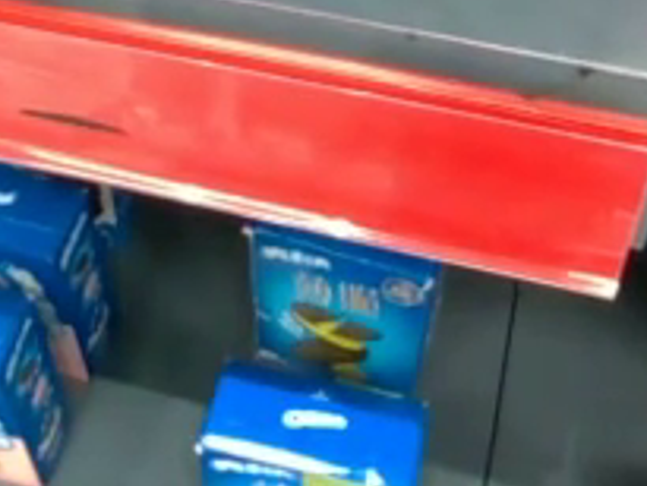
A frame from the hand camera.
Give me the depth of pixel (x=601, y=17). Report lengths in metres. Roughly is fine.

It's roughly 0.22m from the lens.

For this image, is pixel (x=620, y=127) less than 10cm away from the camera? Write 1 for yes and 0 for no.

0

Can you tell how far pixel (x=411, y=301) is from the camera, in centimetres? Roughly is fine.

I'd say 54cm.

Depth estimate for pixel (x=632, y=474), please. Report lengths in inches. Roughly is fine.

Looks like 24in.

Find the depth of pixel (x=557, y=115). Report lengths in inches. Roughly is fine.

Roughly 8in from the viewpoint.

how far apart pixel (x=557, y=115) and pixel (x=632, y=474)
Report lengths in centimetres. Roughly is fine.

Roughly 43cm.

